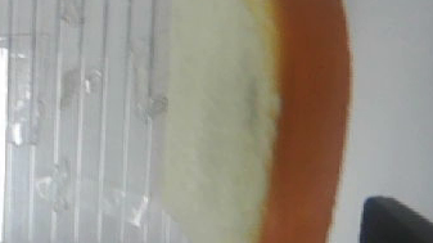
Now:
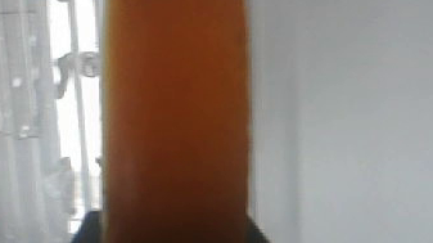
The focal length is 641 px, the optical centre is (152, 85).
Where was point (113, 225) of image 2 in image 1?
moved
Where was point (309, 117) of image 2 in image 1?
hidden
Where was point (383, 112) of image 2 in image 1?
hidden
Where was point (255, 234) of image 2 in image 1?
on the gripper
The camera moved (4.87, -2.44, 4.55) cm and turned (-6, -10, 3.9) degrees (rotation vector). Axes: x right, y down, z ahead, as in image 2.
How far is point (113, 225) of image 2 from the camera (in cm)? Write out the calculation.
Match in image 1: it moved, so can't triangulate
Depth ≈ 8.6 cm
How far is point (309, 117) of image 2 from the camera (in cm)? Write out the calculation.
Match in image 1: hidden, so can't triangulate
Depth ≈ 25.0 cm
